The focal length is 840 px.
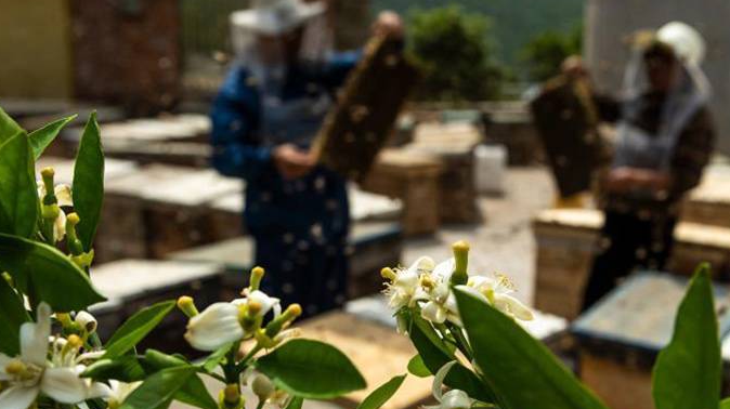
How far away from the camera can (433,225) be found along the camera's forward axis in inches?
255

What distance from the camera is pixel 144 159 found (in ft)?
19.9

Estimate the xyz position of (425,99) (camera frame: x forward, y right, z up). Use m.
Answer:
(17.15, 1.23, 2.16)

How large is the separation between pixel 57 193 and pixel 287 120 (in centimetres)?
315

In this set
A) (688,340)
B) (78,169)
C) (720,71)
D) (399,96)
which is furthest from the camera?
(720,71)

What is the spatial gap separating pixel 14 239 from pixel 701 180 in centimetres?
369

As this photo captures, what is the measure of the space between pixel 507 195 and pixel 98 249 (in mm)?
4254

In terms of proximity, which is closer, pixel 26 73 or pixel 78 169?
pixel 78 169

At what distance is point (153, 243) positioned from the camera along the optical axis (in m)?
4.60

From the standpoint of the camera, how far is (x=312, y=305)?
12.0 feet

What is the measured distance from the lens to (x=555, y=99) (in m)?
3.90

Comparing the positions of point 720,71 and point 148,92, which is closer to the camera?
point 720,71

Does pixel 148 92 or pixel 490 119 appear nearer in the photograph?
pixel 490 119

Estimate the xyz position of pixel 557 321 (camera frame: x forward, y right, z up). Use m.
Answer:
(2.57, 0.59, -0.36)

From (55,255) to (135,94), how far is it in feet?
37.3

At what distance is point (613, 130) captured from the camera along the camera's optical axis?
8.05 meters

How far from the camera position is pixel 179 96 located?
11498 mm

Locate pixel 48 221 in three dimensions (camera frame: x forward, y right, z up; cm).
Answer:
(47, -17, -1)

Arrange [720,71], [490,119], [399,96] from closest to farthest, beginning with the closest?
[399,96], [720,71], [490,119]

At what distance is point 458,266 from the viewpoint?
448mm

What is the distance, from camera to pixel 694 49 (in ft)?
12.1

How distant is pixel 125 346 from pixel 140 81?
37.3 feet

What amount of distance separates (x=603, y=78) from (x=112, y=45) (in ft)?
20.9
